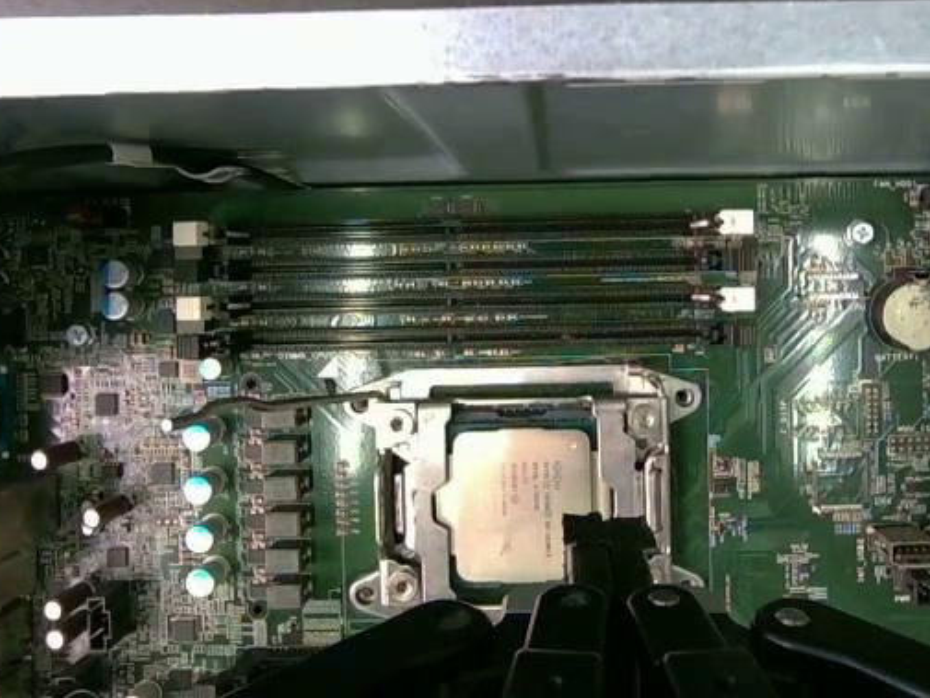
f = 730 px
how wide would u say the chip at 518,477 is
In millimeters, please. 43 millimeters
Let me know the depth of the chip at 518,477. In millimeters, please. 203 millimeters
